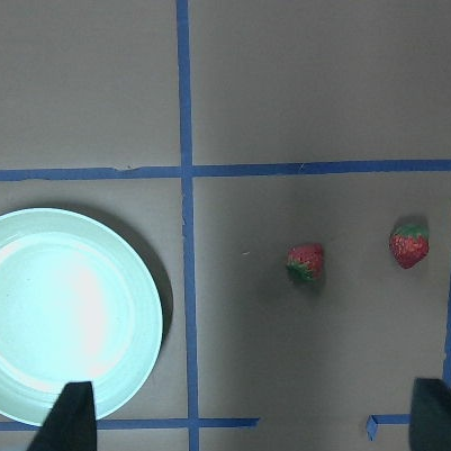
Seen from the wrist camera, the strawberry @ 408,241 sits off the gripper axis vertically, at 0.1 inches up.
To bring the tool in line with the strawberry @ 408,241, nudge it right.
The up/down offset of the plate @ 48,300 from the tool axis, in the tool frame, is 2.2 inches down.
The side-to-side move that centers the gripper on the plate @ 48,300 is 6.6 inches left.
